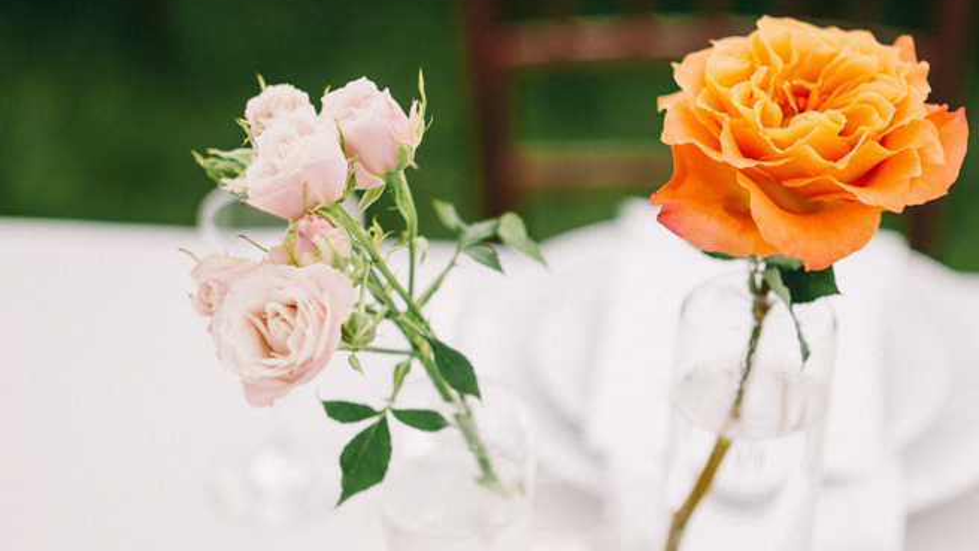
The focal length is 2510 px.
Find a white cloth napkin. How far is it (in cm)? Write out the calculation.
Position in the image: (648, 381)
Edges: (605, 309), (903, 506)
Apparent size = √((903 − 605)² + (506 − 309)²) = 357 px
Actual size ≈ 16.0 cm
Depth = focal length × actual size / apparent size = 2510 × 16.0 / 357 = 112.5 cm
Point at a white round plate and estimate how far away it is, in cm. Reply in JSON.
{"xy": [927, 372], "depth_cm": 118.1}
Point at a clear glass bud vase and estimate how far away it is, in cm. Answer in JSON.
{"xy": [746, 497], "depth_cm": 96.4}
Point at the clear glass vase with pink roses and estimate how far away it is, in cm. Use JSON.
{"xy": [375, 320], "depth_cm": 82.6}
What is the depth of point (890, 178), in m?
0.807
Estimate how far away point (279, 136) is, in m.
0.808
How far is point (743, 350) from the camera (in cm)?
93.9
